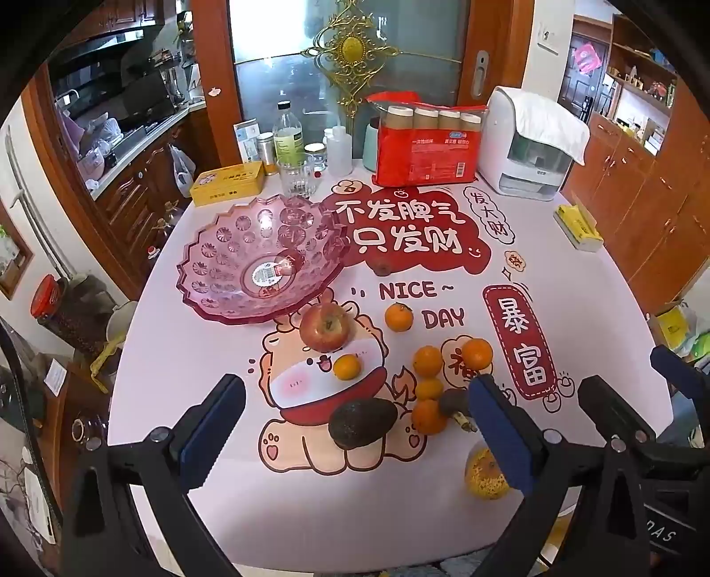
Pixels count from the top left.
Tell me the distance between the camera and the spotted yellow fruit at 484,475. (Unit: metres) Reply in plain English.
From the viewpoint of this photo, the spotted yellow fruit at 484,475 is 0.229 metres away.
Estimate the camera's range to the red apple at 326,329. (Unit: metres) Reply in plain English.
Along the camera's viewing axis, the red apple at 326,329 is 0.334 metres out.
Please determine how far apart the surface at 471,392 and the yellow tissue box at 577,227 are. (Unit: metres) Reply in plain English.
The 3D distance between the surface at 471,392 and the yellow tissue box at 577,227 comes to 0.687 metres.
Where along the depth axis is the yellow tissue box at 577,227, counting from the camera in metres? Reply in plain English.
The depth at the yellow tissue box at 577,227 is 0.499 metres.
Need the farther of the yellow tin at 229,183 and the surface at 445,437 from the camera. Reply in plain English.
Of the yellow tin at 229,183 and the surface at 445,437, the one with the larger depth is the yellow tin at 229,183.
Which is farther away in this picture, the dark avocado at 362,422 or the white appliance at 528,151? Reply in plain English.
In terms of distance to the camera, between the dark avocado at 362,422 and the white appliance at 528,151 the larger belongs to the white appliance.
Report the point-to-point distance between the white appliance at 528,151 and the spotted yellow fruit at 484,475. (Unit: metres) Reply in plain English.
The estimated distance from the spotted yellow fruit at 484,475 to the white appliance at 528,151 is 0.694 metres.
